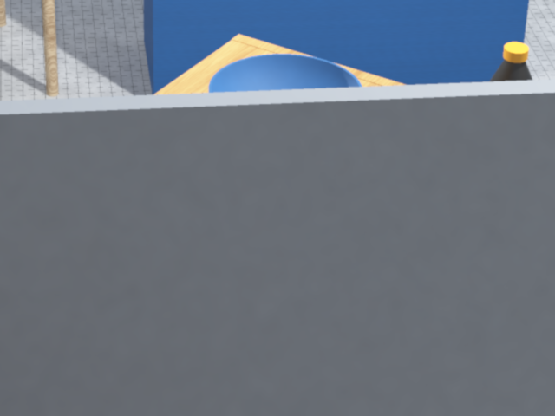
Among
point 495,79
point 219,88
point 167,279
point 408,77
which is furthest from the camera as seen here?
point 408,77

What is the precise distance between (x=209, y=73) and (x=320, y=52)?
1.900 metres

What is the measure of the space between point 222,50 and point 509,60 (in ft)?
1.192

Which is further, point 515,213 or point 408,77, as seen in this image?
point 408,77

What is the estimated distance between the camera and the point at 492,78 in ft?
6.860

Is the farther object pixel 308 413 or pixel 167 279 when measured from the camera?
pixel 308 413

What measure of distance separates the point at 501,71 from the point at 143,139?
3.089 feet

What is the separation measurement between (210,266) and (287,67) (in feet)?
2.042

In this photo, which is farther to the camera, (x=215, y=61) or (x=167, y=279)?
(x=215, y=61)

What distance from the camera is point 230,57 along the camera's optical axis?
76.37 inches

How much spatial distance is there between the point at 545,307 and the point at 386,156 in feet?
0.666

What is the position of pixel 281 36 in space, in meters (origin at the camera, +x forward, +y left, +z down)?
(3.754, -0.009, -0.380)

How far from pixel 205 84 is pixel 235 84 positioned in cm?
5.0

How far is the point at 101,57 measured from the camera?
13.138 ft

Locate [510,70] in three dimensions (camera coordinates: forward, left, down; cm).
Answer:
(206.9, -28.4, -16.8)

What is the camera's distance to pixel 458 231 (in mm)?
1302

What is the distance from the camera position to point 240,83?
185.2 centimetres

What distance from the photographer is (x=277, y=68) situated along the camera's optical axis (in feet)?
6.145

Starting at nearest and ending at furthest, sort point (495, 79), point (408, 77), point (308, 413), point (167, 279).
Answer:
point (167, 279) < point (308, 413) < point (495, 79) < point (408, 77)

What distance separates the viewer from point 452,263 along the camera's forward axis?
131.8 centimetres

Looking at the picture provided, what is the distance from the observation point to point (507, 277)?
1.332 m

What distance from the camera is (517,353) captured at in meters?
1.375

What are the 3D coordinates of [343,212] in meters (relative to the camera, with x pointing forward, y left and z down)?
(1.278, -0.050, 0.004)
